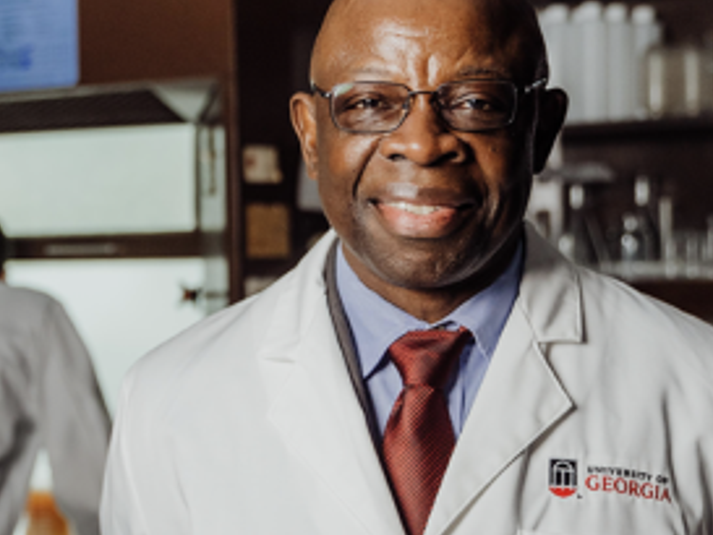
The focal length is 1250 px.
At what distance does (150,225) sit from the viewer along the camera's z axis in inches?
89.1

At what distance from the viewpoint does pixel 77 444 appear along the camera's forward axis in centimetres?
198

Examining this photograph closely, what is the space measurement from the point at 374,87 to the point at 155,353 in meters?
0.37

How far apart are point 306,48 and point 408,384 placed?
1219mm

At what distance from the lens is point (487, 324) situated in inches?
43.5

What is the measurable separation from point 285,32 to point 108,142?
16.4 inches

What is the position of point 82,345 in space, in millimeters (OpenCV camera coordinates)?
(-451, 130, 2022)

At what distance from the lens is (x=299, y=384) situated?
108 centimetres

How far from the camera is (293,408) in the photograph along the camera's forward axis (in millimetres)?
1067

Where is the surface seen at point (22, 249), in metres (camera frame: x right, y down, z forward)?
(-0.64, -0.04, 2.33)

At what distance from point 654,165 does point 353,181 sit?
1.61m

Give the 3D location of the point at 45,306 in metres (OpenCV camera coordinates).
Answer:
(-0.51, 0.07, 2.03)

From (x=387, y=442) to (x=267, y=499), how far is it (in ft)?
0.37

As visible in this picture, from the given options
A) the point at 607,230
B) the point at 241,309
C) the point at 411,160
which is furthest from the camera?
the point at 607,230

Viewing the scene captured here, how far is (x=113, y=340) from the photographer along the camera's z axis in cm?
234

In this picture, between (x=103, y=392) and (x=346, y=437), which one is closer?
(x=346, y=437)

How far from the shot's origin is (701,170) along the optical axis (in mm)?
2487

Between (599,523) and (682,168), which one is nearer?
(599,523)

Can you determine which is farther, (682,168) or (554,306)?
(682,168)

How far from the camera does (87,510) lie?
2013 mm

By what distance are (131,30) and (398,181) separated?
1.19 metres

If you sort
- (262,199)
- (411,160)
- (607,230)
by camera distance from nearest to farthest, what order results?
1. (411,160)
2. (262,199)
3. (607,230)

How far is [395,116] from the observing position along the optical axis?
1.00 m
